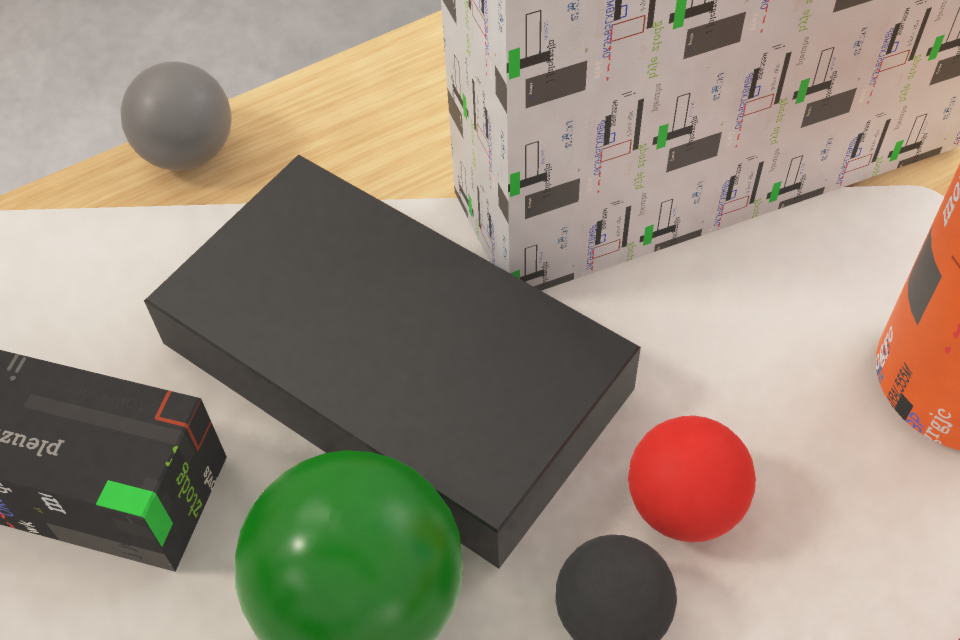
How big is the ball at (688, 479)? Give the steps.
Actual size ~ 3.9 cm
Endpoints: (628, 479), (755, 479)
Size in the image = 755 - 628 = 127 px
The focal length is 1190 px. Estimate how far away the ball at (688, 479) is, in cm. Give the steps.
Distance = focal length * actual size / size in the image = 1190 * 3.9 / 127 = 36.5 cm
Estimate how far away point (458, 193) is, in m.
0.467
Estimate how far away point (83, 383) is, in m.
0.380
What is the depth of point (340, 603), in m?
0.319
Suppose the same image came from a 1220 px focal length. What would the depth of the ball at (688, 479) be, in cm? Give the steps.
Distance = focal length * actual size / size in the image = 1220 * 3.9 / 127 = 37.5 cm
